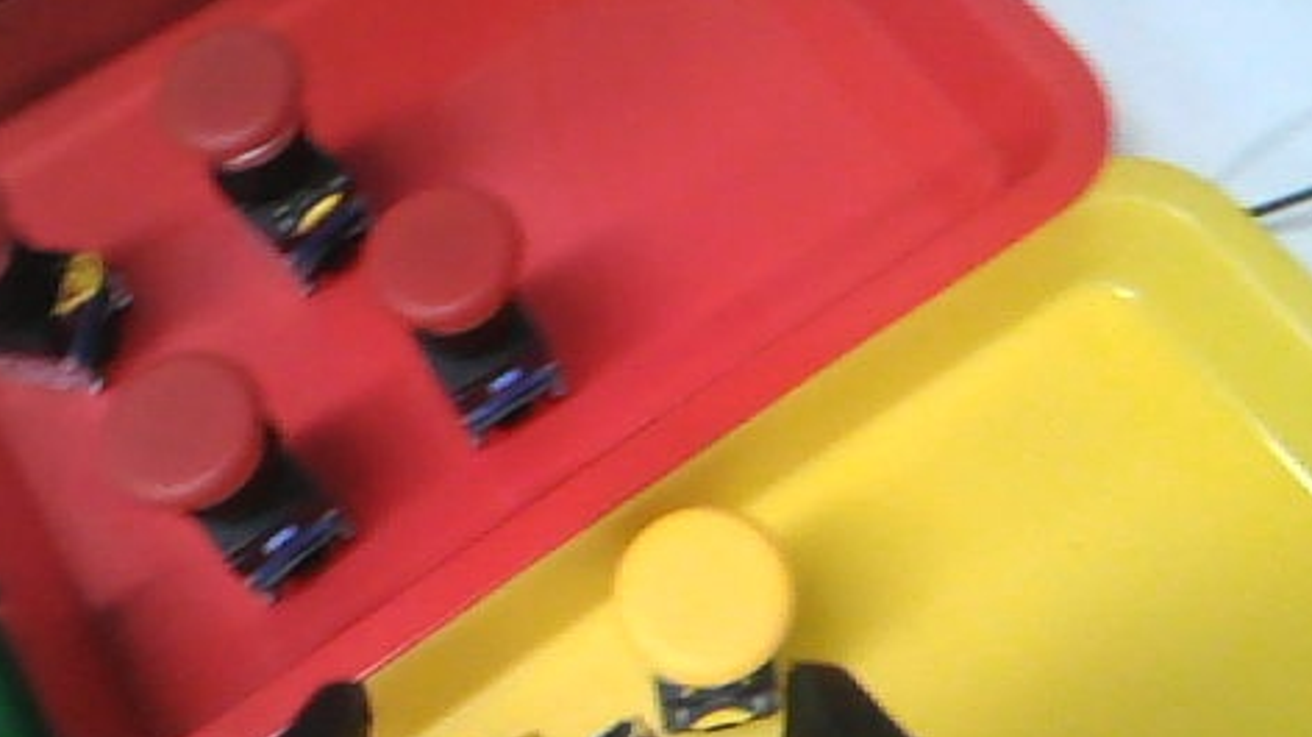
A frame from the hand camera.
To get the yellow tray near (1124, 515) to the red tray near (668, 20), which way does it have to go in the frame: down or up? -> up
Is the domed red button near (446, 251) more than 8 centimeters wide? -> no
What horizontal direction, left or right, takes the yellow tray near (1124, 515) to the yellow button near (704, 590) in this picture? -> left
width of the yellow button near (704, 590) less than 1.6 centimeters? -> no
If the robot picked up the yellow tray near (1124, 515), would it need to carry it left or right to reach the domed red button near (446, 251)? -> left
